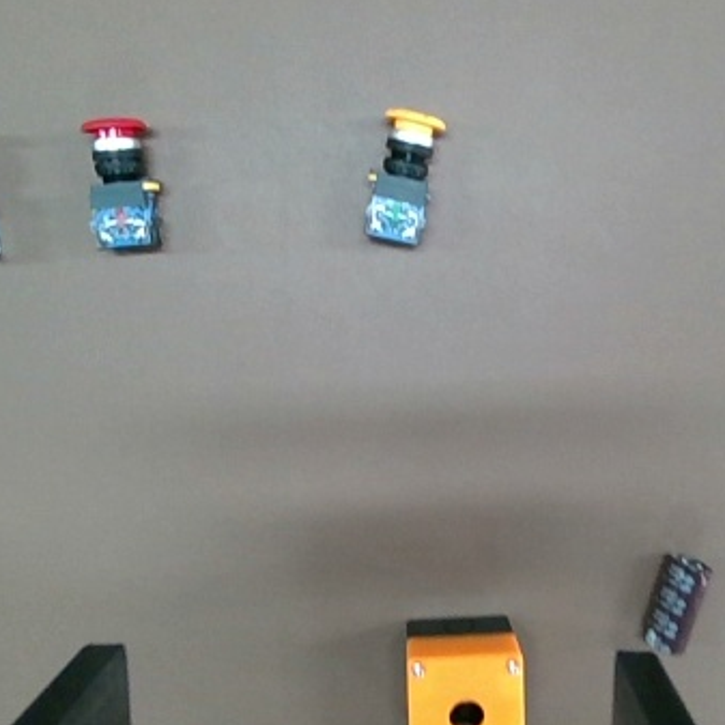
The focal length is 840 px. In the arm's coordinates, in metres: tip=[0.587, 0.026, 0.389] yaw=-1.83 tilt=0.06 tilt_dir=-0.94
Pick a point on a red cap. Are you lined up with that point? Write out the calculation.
Red cap: at (100, 128)
Spot straight below the gripper: (391, 415)
Offset right in the picture ≈ -0.172 m
Offset up in the picture ≈ 0.183 m
Picture right, in the arm's axes = (cos(yaw), sin(yaw)) = (cos(-1.83), sin(-1.83)) = (-0.256, -0.967)
Picture up, in the arm's axes = (-sin(yaw), cos(yaw)) = (0.967, -0.256)
Move = offset right × picture right + offset up × picture up = -0.172 × (-0.256, -0.967) + 0.183 × (0.967, -0.256) = (0.221, 0.119) m
New position = tip + move = (0.587, 0.026) + (0.221, 0.119) = (0.808, 0.145) m
Distance to move = √(0.221² + 0.119²) = 0.251 m
Lined up (within 0.02 m)? 0.251 ≥ 0.02, so no
